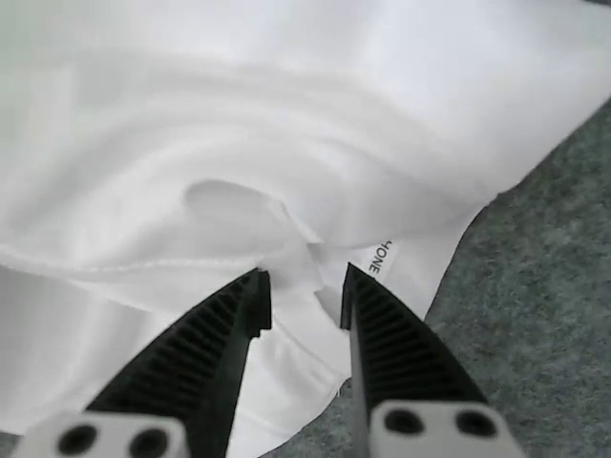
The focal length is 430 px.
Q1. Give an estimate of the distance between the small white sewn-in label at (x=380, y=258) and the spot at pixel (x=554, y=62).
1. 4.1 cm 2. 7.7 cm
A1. 2

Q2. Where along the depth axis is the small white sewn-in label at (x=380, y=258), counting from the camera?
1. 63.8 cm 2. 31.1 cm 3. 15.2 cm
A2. 3

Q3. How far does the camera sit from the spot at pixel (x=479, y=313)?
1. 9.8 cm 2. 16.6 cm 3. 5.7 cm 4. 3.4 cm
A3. 2

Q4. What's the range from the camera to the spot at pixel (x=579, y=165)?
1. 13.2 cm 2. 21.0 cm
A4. 1

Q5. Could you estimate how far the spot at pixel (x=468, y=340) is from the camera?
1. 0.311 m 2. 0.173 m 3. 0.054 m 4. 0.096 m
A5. 2

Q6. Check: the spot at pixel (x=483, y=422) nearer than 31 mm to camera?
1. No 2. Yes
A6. 1

